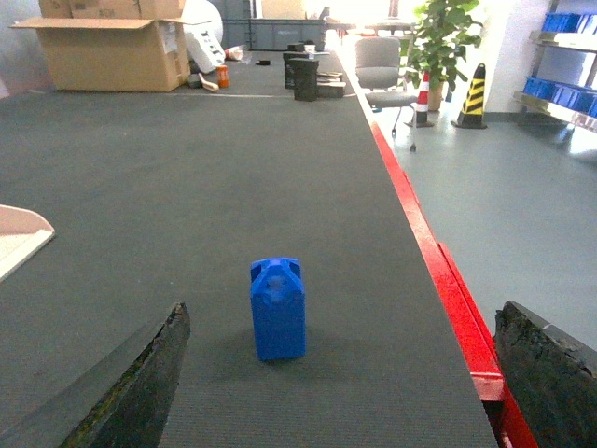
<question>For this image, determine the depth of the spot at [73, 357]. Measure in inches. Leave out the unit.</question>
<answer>13.6</answer>
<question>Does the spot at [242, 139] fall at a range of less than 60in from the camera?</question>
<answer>yep</answer>
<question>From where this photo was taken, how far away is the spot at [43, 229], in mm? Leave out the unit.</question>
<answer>526</answer>
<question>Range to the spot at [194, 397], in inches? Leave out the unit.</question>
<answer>12.3</answer>
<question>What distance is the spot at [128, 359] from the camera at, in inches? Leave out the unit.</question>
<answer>2.9</answer>
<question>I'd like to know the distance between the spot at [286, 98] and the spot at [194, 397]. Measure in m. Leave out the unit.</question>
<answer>1.195</answer>
